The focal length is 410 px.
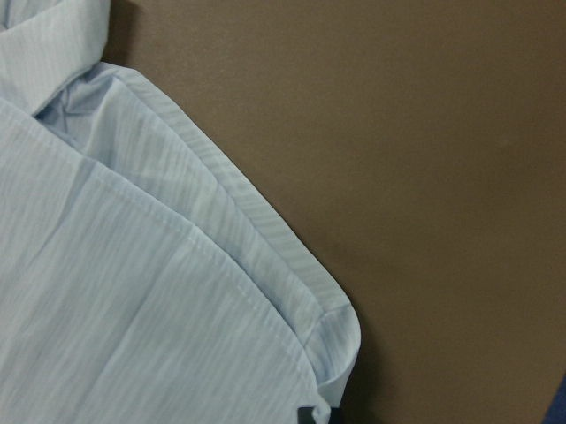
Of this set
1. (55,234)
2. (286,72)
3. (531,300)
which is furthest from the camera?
(55,234)

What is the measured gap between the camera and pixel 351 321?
0.560ft

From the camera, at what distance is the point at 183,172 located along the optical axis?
19.0 centimetres

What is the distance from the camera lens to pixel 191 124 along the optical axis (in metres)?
0.191

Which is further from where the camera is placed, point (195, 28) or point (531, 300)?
point (195, 28)

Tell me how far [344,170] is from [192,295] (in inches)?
3.47

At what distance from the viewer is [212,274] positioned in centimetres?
18.4

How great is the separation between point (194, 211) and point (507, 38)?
151 millimetres

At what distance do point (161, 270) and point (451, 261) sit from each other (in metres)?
0.127

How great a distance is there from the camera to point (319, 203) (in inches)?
6.99

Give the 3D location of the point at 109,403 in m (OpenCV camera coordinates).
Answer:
(-0.082, 0.091, 0.192)

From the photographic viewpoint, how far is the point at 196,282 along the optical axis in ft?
0.607

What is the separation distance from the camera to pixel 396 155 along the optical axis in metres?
0.171

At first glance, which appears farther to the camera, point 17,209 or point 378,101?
point 17,209

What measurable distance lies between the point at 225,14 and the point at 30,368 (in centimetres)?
19.8

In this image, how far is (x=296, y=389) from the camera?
0.173 meters

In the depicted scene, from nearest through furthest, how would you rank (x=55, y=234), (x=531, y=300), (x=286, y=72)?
(x=531, y=300) < (x=286, y=72) < (x=55, y=234)

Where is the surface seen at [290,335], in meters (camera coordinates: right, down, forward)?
(0.003, 0.054, 0.176)

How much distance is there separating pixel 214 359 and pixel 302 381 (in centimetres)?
4.1

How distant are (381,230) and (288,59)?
86mm

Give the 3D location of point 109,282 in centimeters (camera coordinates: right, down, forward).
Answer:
(-8.3, 3.4, 19.5)

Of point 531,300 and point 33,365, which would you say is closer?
point 531,300

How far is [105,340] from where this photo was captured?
19.4 centimetres
